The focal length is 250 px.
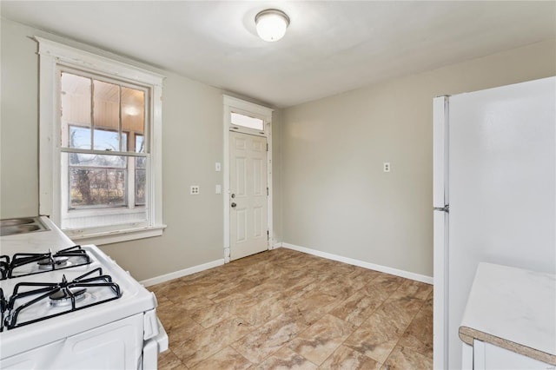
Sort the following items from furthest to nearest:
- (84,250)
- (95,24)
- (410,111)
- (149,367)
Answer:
(410,111) → (95,24) → (84,250) → (149,367)

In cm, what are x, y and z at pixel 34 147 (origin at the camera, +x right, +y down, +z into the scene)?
(-213, -33, 220)

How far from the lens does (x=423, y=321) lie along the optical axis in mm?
2199

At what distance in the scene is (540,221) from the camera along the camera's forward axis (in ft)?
3.71

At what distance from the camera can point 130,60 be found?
2.76m

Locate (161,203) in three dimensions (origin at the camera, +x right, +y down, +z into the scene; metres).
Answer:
(-1.40, 0.22, 3.02)

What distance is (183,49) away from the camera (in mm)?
2557

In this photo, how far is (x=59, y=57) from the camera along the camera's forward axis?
2297mm

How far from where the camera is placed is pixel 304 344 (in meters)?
1.90

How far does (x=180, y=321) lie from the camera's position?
2.19m

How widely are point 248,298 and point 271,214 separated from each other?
77.1 inches

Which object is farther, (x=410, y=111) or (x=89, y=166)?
(x=410, y=111)

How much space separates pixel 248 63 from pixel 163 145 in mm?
1395

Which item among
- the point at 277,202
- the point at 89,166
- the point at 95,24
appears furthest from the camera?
the point at 277,202

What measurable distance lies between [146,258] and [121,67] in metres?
2.12

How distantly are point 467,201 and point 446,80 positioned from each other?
7.44 ft

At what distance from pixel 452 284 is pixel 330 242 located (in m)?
2.62

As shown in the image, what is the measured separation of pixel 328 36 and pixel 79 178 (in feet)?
9.09

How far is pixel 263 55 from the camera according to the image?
8.71ft

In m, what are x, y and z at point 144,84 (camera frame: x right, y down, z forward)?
(-1.53, -1.15, 2.89)

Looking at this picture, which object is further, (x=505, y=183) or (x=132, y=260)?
(x=132, y=260)

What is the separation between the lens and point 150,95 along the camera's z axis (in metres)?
2.96

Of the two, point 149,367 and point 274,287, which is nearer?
point 149,367
